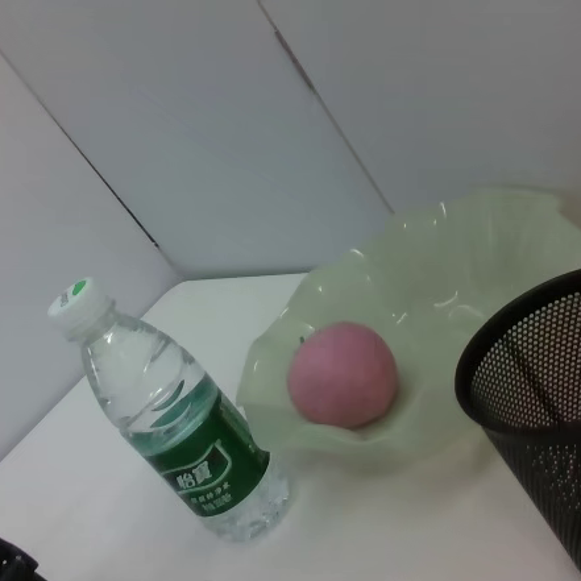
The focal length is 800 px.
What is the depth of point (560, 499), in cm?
27.1
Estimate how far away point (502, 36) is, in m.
0.42
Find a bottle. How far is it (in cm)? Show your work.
Location: (156, 394)
Endpoints: (65, 292), (271, 525)
Span in pixels = √((271 − 65)² + (525 − 292)²) = 311 px
Physical span ≈ 18.1 cm
Distance from the camera = focal length × physical span ÷ span in pixels = 800 × 18.1 ÷ 311 = 46.6 cm
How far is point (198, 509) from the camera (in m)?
0.46
